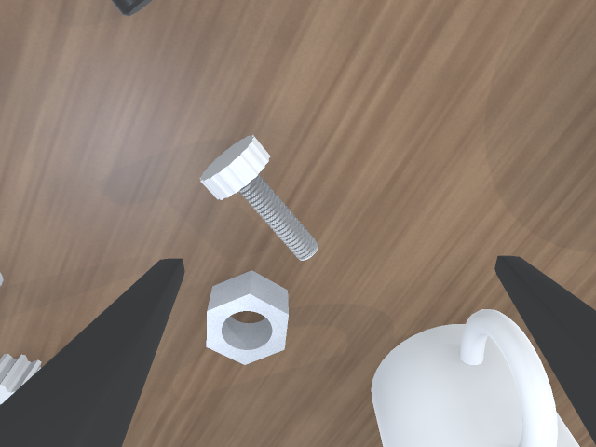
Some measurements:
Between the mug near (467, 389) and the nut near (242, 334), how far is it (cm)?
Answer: 9.6 centimeters
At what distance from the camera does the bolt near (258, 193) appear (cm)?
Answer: 15.5 centimeters
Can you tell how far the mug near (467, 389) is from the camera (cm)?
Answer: 17.3 centimeters
